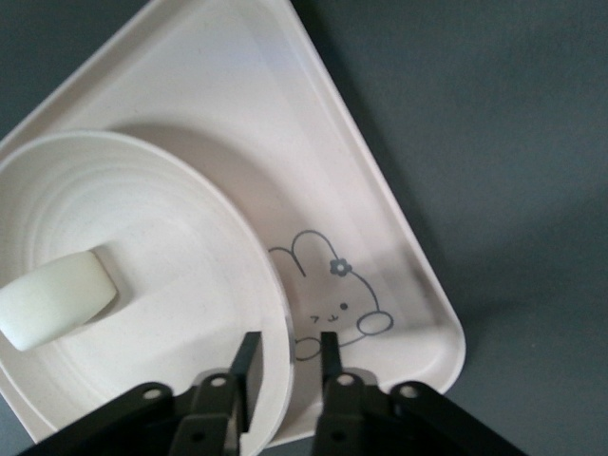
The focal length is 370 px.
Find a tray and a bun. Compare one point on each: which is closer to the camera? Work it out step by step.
Tray: pixel (314, 142), depth ≈ 16.6 cm
Bun: pixel (53, 299), depth ≈ 19.0 cm
Depths: 16.6 < 19.0
Closer to the camera: tray
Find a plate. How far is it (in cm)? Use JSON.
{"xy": [172, 237], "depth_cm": 19.8}
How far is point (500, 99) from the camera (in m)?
0.144
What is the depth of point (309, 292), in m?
0.184
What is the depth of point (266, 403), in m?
0.196
